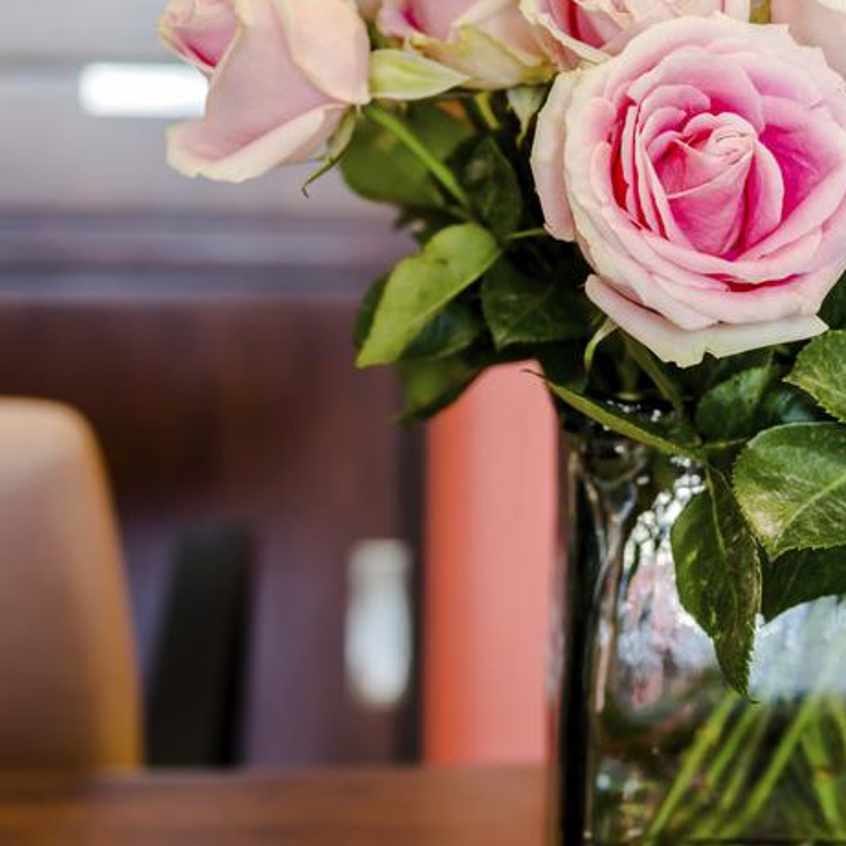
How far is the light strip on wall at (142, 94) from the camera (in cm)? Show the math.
Edge pixels: (77, 91), (207, 91)
Actual size ≈ 9.8 cm
Size in pixels = 207 − 77 = 130 px
Focal length ≈ 3210 px
Distance from the camera = focal length × actual size / size in pixels = 3210 × 9.8 / 130 = 242.0 cm
